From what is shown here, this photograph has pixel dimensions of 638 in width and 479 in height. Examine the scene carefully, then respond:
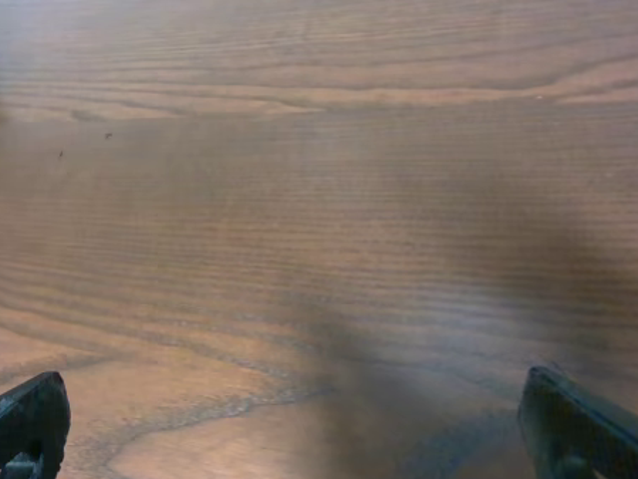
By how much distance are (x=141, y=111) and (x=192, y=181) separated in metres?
0.096

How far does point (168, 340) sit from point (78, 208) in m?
0.128

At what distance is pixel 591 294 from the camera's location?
210mm

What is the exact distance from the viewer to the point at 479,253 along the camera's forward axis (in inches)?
9.07

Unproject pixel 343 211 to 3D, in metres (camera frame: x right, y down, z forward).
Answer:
(0.013, -0.016, 0.258)

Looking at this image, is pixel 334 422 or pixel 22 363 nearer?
pixel 334 422

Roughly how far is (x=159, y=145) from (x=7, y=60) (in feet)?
0.815

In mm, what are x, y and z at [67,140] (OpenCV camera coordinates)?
(-192, -76, 339)

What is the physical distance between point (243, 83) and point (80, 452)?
0.259 m

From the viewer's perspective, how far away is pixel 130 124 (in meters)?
0.337

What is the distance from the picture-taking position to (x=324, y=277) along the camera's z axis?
23.6cm

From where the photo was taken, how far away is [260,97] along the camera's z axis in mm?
328

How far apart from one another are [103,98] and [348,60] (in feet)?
0.652

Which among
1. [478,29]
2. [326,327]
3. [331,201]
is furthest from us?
[478,29]

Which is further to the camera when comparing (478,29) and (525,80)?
(478,29)

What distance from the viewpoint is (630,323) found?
0.201 m

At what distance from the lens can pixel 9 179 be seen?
1.065 feet

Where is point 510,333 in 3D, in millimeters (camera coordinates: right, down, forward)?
(83, 41, 206)

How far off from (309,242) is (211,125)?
12.8 centimetres

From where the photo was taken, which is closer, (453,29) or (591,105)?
(591,105)

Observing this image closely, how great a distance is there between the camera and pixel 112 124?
341 mm

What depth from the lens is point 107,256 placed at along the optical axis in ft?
0.877

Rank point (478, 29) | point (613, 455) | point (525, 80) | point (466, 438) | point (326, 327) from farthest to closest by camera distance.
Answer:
point (478, 29) > point (525, 80) > point (326, 327) > point (466, 438) > point (613, 455)
